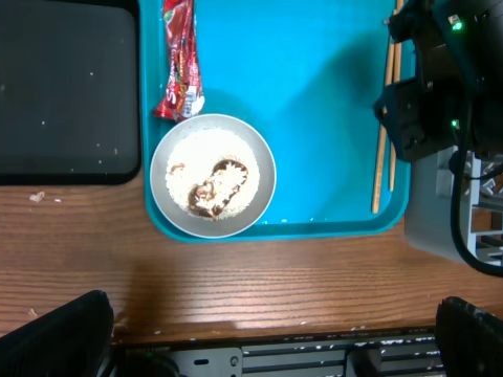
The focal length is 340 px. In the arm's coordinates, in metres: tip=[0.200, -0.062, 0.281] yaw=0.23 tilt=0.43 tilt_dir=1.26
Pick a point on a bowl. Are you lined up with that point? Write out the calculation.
Bowl: at (203, 228)
Spot straight below the gripper: (215, 199)
Error right in the image ≈ -0.012 m
Error up in the image ≈ -0.029 m
Image right, in the arm's axes = (cos(yaw), sin(yaw)) = (cos(0.23), sin(0.23)) = (0.974, 0.228)
Image up, in the arm's axes = (-sin(yaw), cos(yaw)) = (-0.228, 0.974)
Move = error right × image right + error up × image up = -0.012 × (0.974, 0.228) + (-0.029) × (-0.228, 0.974) = (-0.005, -0.031) m
New position = tip + move = (0.200, -0.062) + (-0.005, -0.031) = (0.195, -0.093) m
Length of the move = √((-0.005)² + (-0.031)²) = 0.031 m
Lined up (within 0.02 m)? 0.031 ≥ 0.02, so no
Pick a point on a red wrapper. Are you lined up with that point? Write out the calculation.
Red wrapper: at (182, 103)
Spot straight below the gripper: (215, 199)
Error right in the image ≈ -0.031 m
Error up in the image ≈ 0.093 m
Image right, in the arm's axes = (cos(yaw), sin(yaw)) = (cos(0.23), sin(0.23)) = (0.974, 0.228)
Image up, in the arm's axes = (-sin(yaw), cos(yaw)) = (-0.228, 0.974)
Move = error right × image right + error up × image up = -0.031 × (0.974, 0.228) + 0.093 × (-0.228, 0.974) = (-0.051, 0.084) m
New position = tip + move = (0.200, -0.062) + (-0.051, 0.084) = (0.149, 0.022) m
Length of the move = √((-0.051)² + 0.084²) = 0.098 m
Lined up (within 0.02 m)? 0.098 ≥ 0.02, so no
